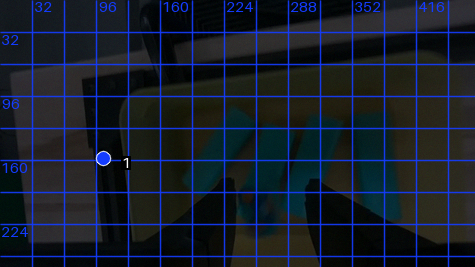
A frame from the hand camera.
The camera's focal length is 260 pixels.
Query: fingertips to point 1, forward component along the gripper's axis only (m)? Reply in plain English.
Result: 0.108 m along the approach axis.
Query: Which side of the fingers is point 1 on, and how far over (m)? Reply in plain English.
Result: Maybe 0.137 m left.
